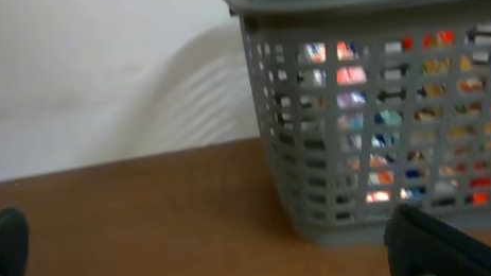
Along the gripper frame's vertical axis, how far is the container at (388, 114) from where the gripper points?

The TCP, moving up or down in gripper coordinates to center on the container at (388, 114), needs to go 0.076 meters down.

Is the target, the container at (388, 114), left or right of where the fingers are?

Aligning the TCP with the container at (388, 114) requires a shift to the right.

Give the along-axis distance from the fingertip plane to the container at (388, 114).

The along-axis distance from the fingertips to the container at (388, 114) works out to 0.211 meters.

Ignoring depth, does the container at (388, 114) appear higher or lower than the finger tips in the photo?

The container at (388, 114) is higher in the photo.

